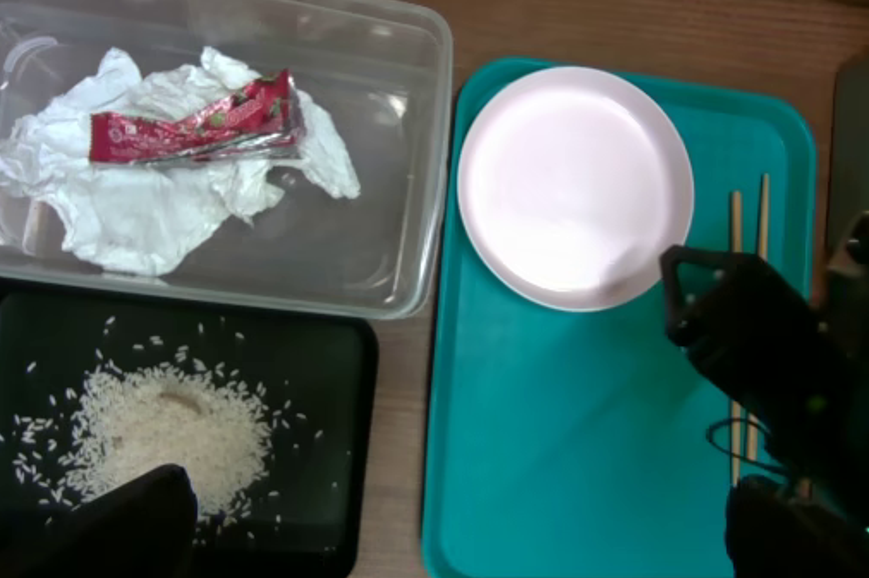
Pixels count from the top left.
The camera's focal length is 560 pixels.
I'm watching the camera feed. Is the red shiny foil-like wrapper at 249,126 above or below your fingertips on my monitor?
above
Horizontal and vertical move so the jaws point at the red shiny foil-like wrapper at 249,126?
14.0 cm left, then 1.5 cm up
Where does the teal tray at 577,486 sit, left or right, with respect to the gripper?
right
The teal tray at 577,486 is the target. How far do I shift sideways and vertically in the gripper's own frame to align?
8.8 cm right, then 25.1 cm down
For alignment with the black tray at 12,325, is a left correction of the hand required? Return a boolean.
true
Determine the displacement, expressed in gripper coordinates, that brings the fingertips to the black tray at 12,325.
30.9 cm left, then 10.9 cm down, then 25.9 cm forward
